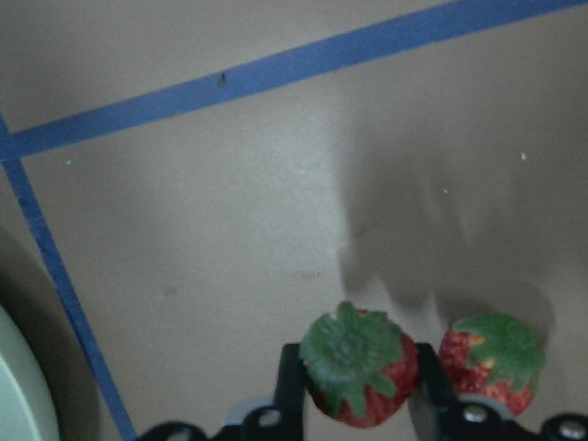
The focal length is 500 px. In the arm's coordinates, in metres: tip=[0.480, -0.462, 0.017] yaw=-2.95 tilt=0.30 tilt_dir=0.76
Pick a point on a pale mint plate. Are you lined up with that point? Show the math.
Pale mint plate: pixel (22, 387)
Where the gripper would land: (356, 374)
Gap right in the image ≈ -0.135 m
Gap up in the image ≈ -0.023 m
Image right, in the arm's axes = (cos(yaw), sin(yaw)) = (cos(-2.95), sin(-2.95)) = (-0.982, -0.190)
Image up, in the arm's axes = (-sin(yaw), cos(yaw)) = (0.190, -0.982)
Move = gap right × image right + gap up × image up = -0.135 × (-0.982, -0.190) + (-0.023) × (0.190, -0.982) = (0.128, 0.048) m
New position = tip + move = (0.480, -0.462) + (0.128, 0.048) = (0.608, -0.414) m
Distance to move = √(0.128² + 0.048²) = 0.137 m
Lined up (within 0.02 m)? 0.137 ≥ 0.02, so no
